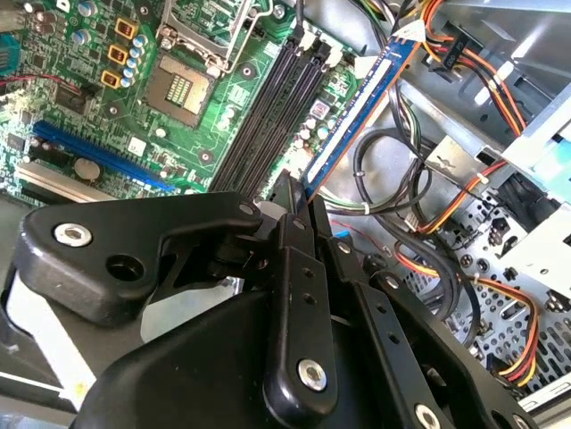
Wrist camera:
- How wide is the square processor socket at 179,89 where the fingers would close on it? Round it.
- 4 centimetres
